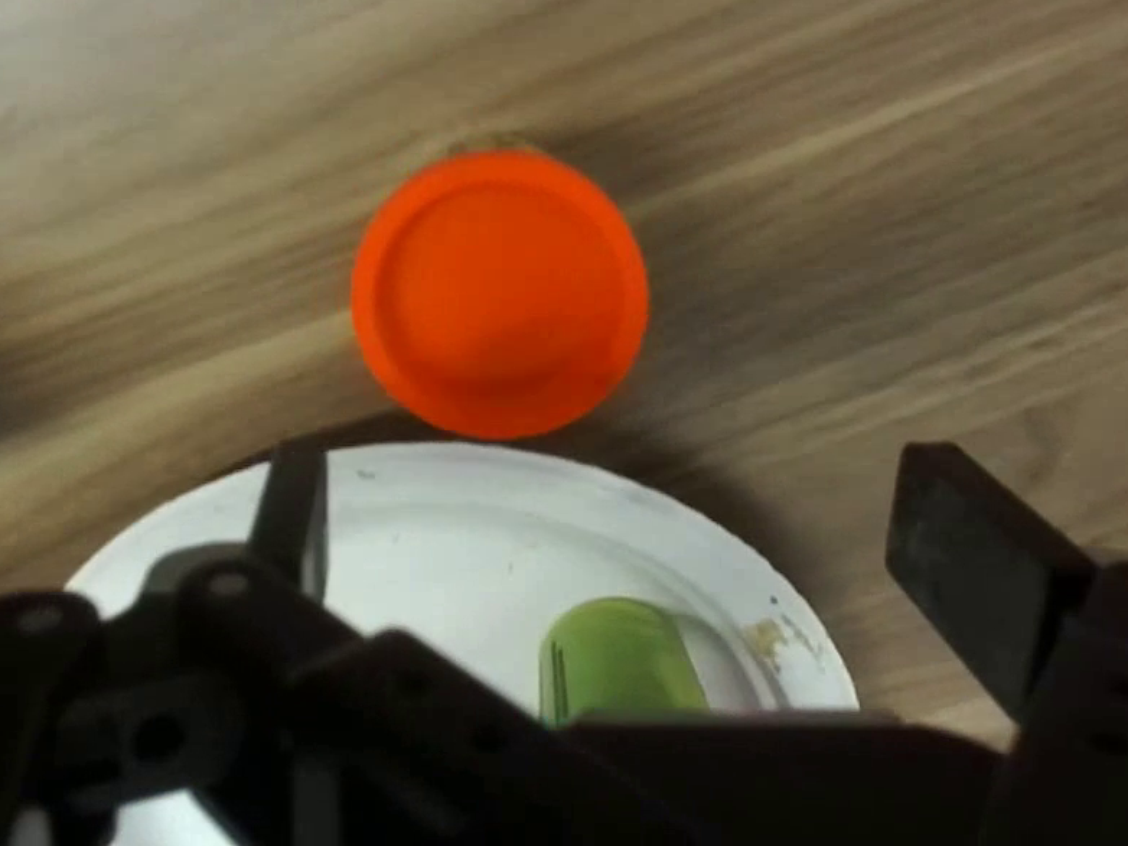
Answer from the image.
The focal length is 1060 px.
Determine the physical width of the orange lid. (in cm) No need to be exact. 5 centimetres
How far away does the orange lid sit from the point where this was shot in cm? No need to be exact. 18 centimetres
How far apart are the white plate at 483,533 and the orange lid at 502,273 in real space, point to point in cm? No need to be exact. 9 centimetres
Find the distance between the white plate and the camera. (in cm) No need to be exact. 26 centimetres
